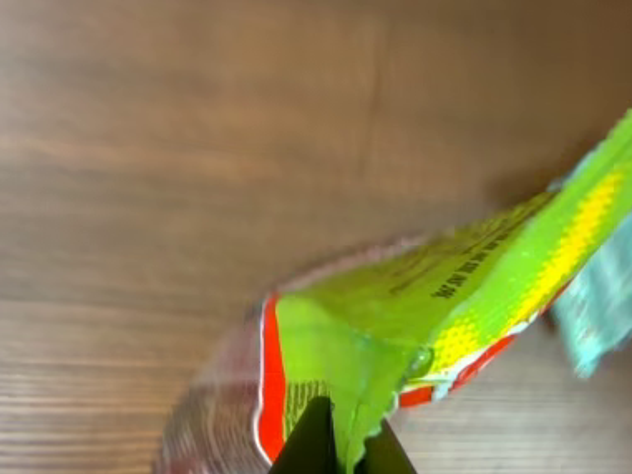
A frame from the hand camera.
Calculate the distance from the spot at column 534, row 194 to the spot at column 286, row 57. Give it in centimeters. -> 17.7 cm
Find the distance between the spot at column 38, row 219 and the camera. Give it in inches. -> 12.1 in
